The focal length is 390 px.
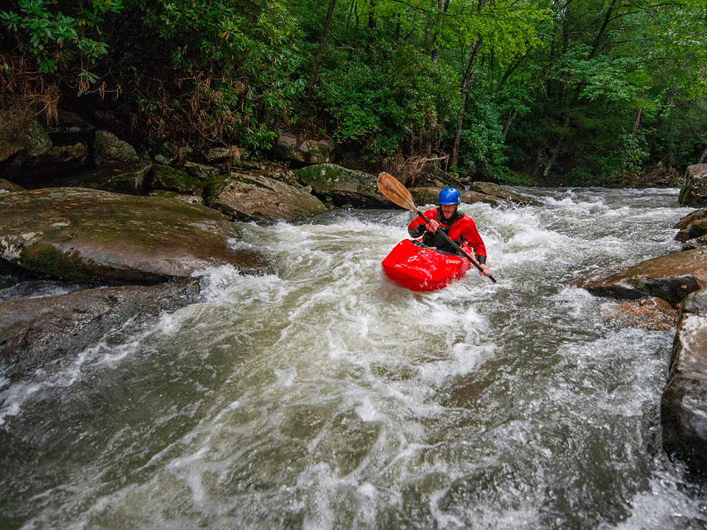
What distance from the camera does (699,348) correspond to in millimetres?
2359

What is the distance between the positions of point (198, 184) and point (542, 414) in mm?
6522

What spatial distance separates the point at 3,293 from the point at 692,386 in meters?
5.52

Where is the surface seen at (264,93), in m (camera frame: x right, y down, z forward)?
(-1.73, -3.32, 7.47)

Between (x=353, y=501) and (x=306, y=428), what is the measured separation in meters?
0.56

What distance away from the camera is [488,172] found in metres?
13.9

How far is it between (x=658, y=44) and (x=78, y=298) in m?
15.8

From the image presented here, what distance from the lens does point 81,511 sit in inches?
73.8

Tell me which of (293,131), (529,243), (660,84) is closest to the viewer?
(529,243)

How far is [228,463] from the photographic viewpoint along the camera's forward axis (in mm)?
2199

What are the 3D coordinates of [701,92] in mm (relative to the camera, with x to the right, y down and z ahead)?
(10211, -5091, 11547)

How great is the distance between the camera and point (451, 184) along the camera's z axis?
11449 millimetres

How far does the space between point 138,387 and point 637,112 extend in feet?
59.6

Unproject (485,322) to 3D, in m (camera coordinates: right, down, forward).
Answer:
(1.30, 0.56, 3.85)

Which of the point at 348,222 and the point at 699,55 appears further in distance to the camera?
the point at 699,55

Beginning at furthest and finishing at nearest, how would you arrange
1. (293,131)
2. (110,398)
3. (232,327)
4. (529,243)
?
(293,131) → (529,243) → (232,327) → (110,398)

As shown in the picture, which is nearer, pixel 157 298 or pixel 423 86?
pixel 157 298

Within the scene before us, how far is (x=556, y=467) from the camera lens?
7.25ft

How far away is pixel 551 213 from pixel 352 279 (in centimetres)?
637

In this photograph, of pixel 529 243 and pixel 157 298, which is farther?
pixel 529 243

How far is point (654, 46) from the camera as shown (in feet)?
39.6

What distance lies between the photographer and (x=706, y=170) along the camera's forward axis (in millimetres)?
8470

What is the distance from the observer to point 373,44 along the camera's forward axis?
12.0 metres
